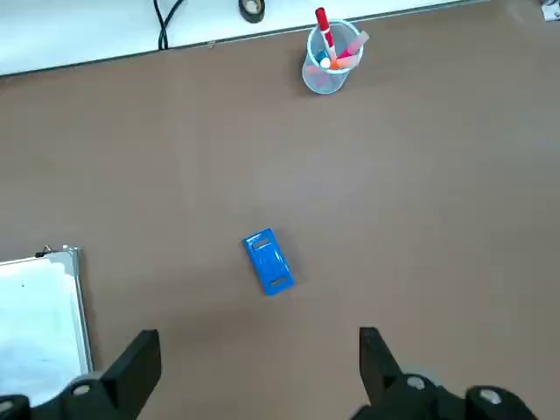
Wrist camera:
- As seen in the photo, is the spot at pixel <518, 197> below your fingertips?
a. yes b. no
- b. no
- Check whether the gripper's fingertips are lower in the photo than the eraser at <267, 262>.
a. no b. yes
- b. yes
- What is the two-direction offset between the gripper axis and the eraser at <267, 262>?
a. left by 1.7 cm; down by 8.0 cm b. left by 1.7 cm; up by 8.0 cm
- a. left by 1.7 cm; down by 8.0 cm
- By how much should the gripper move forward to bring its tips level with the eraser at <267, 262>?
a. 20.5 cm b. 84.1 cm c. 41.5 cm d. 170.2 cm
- c. 41.5 cm
